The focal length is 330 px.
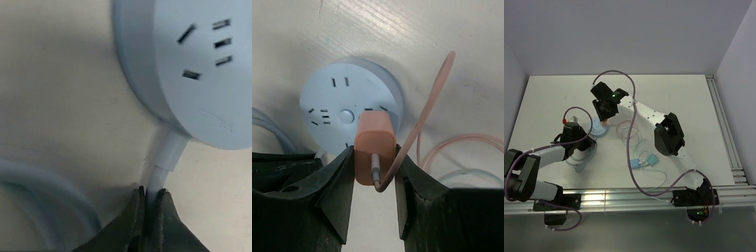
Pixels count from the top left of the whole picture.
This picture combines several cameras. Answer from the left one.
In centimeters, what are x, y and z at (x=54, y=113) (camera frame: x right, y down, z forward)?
(-2.5, -0.4, 12.4)

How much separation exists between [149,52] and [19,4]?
4.3cm

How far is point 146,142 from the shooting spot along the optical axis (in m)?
0.147

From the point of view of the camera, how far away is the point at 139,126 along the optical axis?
0.143 meters

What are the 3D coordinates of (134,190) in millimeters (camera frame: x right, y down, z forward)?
(4, 28, 142)

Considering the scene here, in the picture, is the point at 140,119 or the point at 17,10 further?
the point at 140,119

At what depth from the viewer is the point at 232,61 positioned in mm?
119

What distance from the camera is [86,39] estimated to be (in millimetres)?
124

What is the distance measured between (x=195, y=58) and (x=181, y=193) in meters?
0.078

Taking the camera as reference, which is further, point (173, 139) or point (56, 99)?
point (173, 139)

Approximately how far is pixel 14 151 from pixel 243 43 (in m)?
0.090

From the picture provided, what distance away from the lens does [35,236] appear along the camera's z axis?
0.130 m

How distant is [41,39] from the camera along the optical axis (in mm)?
117

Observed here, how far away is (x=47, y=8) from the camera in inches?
4.56

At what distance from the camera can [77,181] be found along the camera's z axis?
0.135 m

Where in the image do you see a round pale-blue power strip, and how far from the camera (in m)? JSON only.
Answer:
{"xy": [236, 38], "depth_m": 0.116}

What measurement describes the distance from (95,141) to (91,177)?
0.015 m
